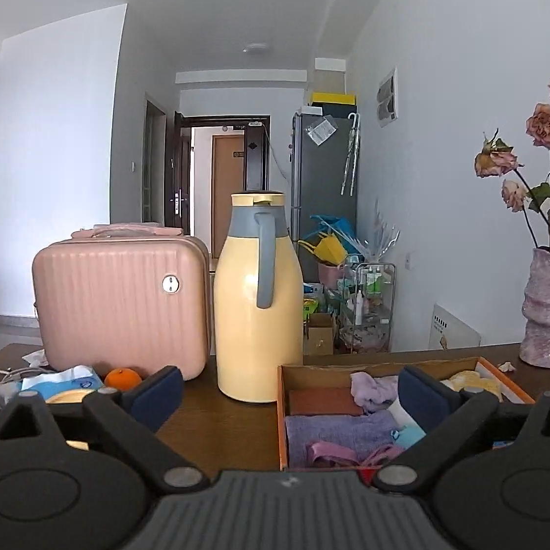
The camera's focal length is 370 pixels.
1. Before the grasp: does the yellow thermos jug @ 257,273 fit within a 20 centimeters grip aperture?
Yes.
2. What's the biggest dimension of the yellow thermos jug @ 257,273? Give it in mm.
306 millimeters.
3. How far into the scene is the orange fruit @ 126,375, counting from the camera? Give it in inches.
19.7 inches.
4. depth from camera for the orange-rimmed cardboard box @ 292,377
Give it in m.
0.516 meters.
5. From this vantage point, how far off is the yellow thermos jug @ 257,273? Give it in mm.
489 millimeters.
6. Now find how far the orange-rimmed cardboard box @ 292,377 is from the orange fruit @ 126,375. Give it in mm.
251 millimeters.
